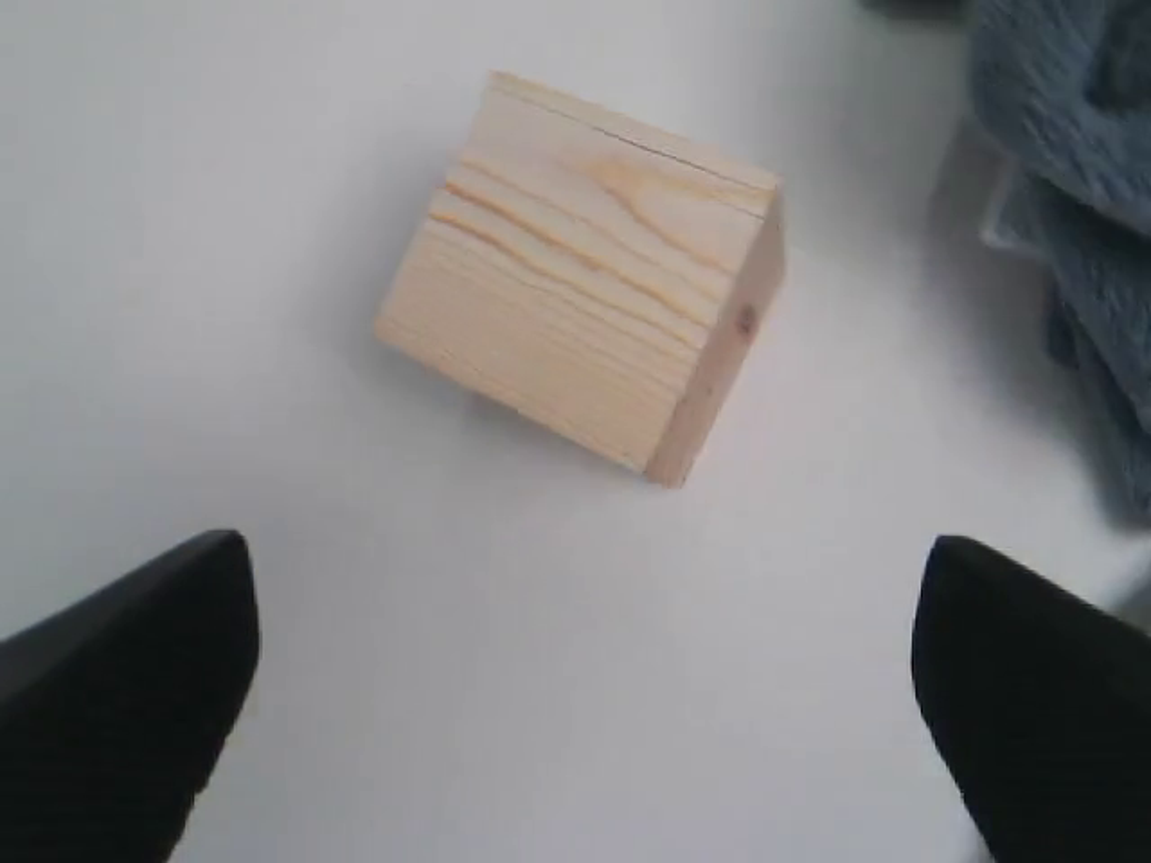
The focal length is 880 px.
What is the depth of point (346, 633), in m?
0.297
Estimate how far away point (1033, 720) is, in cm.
9.4
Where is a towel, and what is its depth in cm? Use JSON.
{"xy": [1081, 196], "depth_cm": 19.5}
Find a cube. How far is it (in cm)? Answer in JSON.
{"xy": [587, 272], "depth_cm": 21.1}
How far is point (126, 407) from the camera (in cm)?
32.8
